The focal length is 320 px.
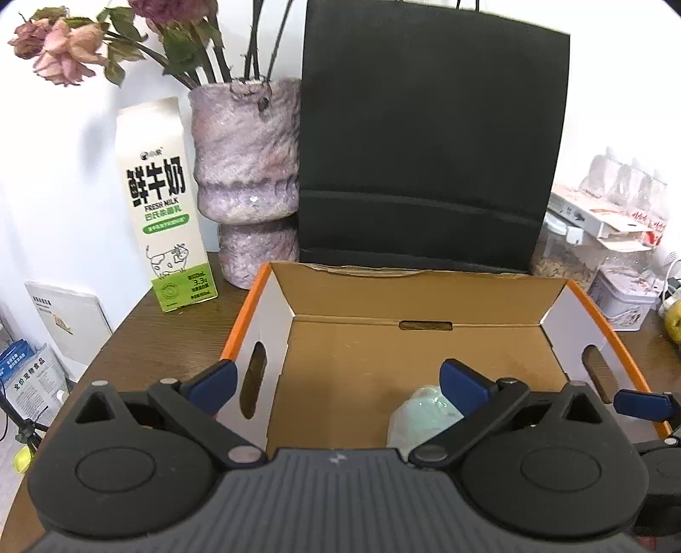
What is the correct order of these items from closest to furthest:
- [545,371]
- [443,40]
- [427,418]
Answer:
[427,418]
[443,40]
[545,371]

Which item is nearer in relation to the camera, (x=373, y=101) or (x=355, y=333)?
(x=373, y=101)

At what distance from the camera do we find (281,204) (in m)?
0.313

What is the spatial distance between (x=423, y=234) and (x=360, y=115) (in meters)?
0.133

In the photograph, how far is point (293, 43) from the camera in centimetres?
30.0

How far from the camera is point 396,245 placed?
0.322 meters

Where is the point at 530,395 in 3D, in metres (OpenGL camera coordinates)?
(0.060, -0.035, -0.082)

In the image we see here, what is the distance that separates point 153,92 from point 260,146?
0.862ft

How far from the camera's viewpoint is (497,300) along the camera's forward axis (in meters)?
0.306

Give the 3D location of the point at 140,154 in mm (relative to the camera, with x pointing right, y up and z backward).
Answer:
(-188, 124, -241)

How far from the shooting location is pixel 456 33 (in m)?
0.201

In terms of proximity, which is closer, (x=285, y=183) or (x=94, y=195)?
(x=285, y=183)

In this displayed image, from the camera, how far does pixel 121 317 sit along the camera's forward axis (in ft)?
2.077

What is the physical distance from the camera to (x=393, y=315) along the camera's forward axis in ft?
1.069

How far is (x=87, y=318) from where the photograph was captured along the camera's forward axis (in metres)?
0.649

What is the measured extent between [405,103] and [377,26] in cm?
8.0

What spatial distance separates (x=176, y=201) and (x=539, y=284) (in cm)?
38.7

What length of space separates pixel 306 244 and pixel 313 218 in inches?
1.21

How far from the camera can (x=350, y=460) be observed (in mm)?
58

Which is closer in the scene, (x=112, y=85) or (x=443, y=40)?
(x=443, y=40)

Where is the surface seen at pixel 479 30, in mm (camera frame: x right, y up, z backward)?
(125, 226, -194)

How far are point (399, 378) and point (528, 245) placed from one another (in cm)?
19.4

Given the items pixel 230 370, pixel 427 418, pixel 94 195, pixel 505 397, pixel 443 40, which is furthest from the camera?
pixel 94 195
